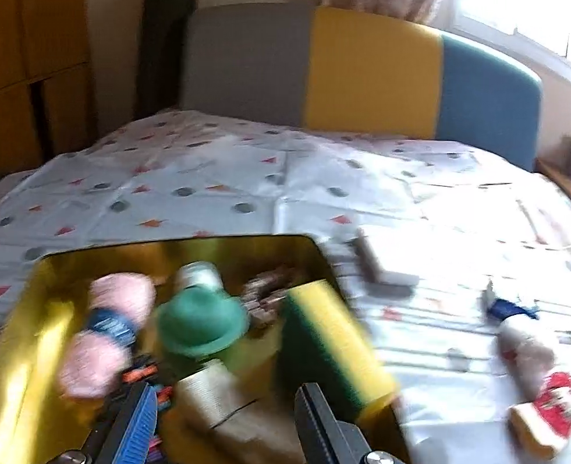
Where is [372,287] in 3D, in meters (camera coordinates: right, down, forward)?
(0.096, 0.058, 0.378)

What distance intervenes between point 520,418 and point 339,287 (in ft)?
0.699

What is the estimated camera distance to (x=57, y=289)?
30.6 cm

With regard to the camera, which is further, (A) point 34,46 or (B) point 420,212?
(A) point 34,46

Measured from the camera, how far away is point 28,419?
0.633 feet

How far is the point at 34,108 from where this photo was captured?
94.4 centimetres

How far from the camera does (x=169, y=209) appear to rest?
0.472m

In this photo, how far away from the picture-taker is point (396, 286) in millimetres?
388

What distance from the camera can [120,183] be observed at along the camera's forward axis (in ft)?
1.772

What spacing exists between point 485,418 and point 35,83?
4.539 ft

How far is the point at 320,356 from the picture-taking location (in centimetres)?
21.3

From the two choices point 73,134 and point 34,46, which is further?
point 73,134

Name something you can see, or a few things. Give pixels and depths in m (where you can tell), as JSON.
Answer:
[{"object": "gold tray", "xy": [12, 355], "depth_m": 0.210}, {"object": "green hat", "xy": [201, 323], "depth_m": 0.260}, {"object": "beige cloth", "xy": [233, 413], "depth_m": 0.208}, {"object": "green-and-yellow sponge", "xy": [326, 349], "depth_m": 0.209}, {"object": "pink towel roll", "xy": [111, 332], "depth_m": 0.239}, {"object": "sock", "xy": [542, 401]}]

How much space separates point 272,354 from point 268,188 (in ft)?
1.034

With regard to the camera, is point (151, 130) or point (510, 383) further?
point (151, 130)

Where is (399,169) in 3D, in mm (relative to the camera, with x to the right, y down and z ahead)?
(247, -139, 741)

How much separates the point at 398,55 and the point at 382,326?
874mm

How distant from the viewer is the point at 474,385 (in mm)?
282
